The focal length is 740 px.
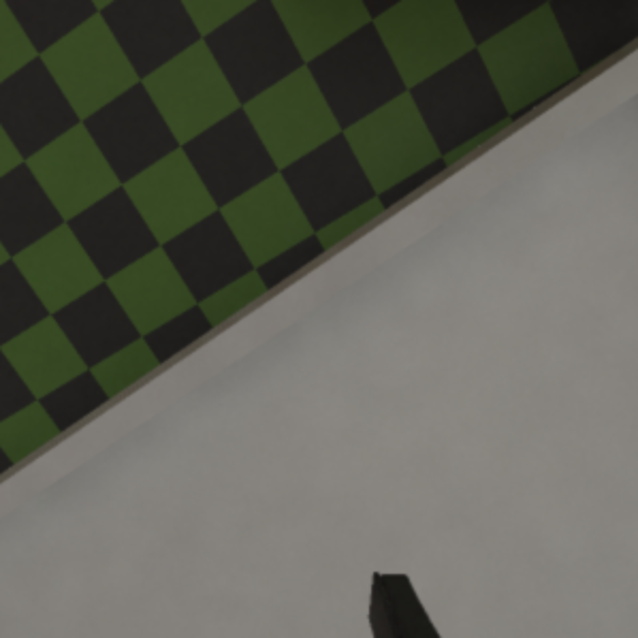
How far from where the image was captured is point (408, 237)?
0.173m

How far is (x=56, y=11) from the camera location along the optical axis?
0.559 feet

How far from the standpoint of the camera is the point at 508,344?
0.191 meters

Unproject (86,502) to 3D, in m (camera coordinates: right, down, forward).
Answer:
(-0.065, 0.051, 0.196)

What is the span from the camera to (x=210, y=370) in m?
0.178

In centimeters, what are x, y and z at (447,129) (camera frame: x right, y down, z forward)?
(2.9, -4.4, 18.1)

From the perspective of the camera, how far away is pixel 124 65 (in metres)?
0.174

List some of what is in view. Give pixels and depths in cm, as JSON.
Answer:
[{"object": "tray", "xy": [451, 442], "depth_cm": 19.7}]

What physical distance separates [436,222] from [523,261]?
2.8 centimetres

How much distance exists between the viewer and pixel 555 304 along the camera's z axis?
7.46 inches

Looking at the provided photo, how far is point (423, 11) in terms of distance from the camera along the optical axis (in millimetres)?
175

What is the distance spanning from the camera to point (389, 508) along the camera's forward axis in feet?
0.659

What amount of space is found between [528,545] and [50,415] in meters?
0.135
